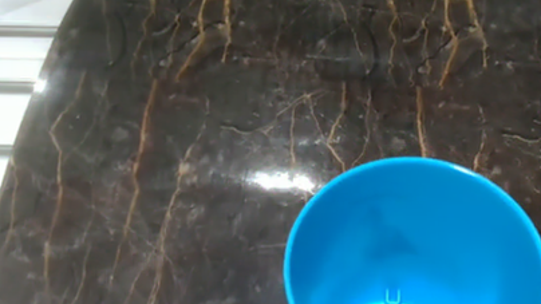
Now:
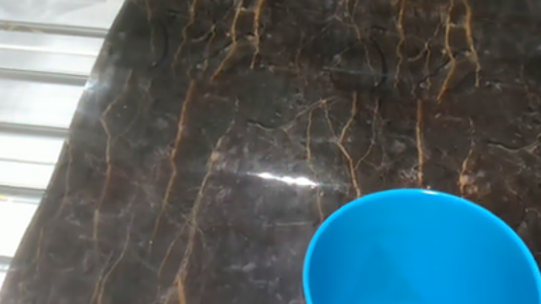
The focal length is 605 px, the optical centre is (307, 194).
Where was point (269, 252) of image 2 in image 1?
[252, 281]
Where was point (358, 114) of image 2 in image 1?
[348, 108]
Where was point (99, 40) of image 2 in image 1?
[48, 40]
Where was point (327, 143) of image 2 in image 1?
[314, 145]
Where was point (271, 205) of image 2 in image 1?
[251, 224]
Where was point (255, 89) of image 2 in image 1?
[228, 86]
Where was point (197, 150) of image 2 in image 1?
[163, 163]
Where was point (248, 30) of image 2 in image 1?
[217, 17]
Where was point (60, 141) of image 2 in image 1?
[5, 161]
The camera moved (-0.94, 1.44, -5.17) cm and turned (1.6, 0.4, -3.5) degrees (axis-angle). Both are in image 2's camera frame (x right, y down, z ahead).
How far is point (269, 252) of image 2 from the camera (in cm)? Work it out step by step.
Same point in image 1: (252, 281)
Lens distortion: small
With the camera's turn undone = (252, 281) rotated by (-1.6, -0.4, 3.5) degrees = (242, 295)
Shift in y = 295 - 252 = 43 px
Pixels from centre = 295 - 194 = 101 px
Depth = (focal length * move down - pixels from centre * move ahead) / shift = (605 * 1.44 - 101 * (-5.17)) / 43 = (871.2 - (-522.17)) / 43 = 1393.37 / 43 = 32.4 cm
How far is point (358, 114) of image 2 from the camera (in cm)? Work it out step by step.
Same point in image 1: (348, 108)
Lens distortion: small
With the camera's turn undone = (348, 108) rotated by (-1.6, -0.4, 3.5) degrees = (348, 128)
Shift in y = 128 - 114 = 14 px
Pixels from centre = 128 - 194 = -66 px
Depth = (focal length * move down - pixels from centre * move ahead) / shift = (605 * 1.44 - (-66) * (-5.17)) / 14 = (871.2 - 341.22) / 14 = 529.98 / 14 = 37.9 cm
